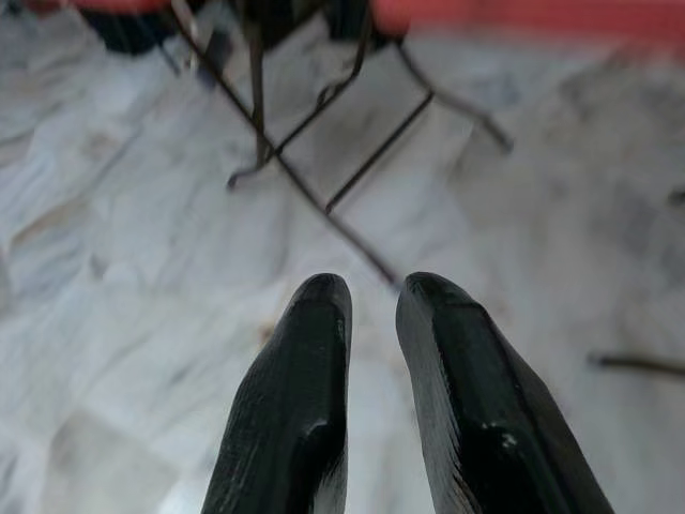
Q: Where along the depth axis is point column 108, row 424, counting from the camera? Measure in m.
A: 0.924 metres
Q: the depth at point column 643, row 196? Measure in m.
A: 0.914 metres
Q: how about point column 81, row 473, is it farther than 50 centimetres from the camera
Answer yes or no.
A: Yes
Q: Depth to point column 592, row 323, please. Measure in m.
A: 0.821 metres
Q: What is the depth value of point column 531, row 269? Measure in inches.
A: 35.1 inches
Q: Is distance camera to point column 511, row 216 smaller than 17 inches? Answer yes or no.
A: No
